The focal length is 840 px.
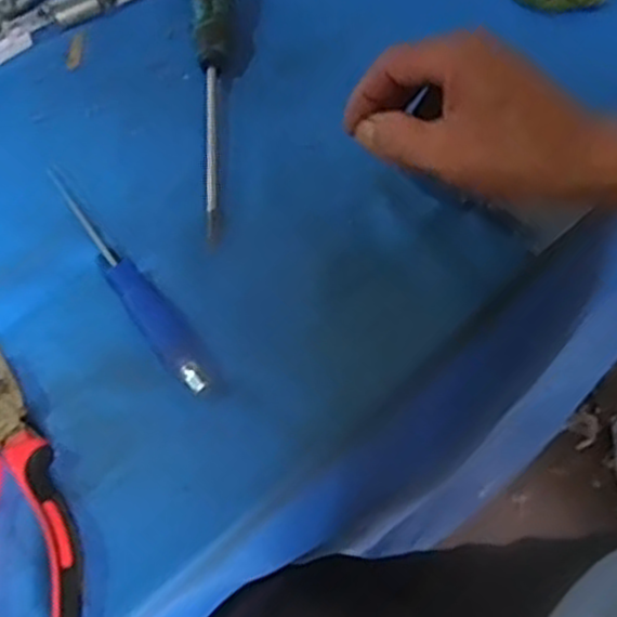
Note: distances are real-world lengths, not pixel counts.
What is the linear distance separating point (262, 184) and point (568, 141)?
19.2 cm

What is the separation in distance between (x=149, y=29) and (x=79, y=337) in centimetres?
25.3

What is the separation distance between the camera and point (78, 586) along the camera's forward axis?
368 mm

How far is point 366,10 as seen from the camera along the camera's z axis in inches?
23.67

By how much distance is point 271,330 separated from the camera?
450mm

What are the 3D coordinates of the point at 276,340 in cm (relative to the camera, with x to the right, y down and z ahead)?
(-1.7, 1.7, 44.7)

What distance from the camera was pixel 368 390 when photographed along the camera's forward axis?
44.3 cm

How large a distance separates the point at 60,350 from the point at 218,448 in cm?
10.4

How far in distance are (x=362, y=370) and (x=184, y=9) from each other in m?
0.310

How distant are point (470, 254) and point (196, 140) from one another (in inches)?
7.30

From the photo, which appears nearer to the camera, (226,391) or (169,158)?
(226,391)

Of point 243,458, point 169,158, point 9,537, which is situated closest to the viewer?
point 9,537

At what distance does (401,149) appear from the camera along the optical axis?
1.464ft

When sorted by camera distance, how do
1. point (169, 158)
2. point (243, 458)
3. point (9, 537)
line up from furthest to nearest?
point (169, 158), point (243, 458), point (9, 537)

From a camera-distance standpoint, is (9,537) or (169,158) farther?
(169,158)

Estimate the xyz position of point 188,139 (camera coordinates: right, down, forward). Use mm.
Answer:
(-76, -106, 534)

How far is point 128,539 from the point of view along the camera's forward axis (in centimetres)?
39.5

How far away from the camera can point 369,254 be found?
1.582ft

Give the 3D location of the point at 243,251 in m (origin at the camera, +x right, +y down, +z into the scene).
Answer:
(-0.038, -0.032, 0.483)

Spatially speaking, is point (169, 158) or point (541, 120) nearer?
point (541, 120)

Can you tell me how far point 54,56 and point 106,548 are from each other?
13.86 inches

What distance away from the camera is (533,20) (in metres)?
0.593

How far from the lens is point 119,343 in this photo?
17.58 inches
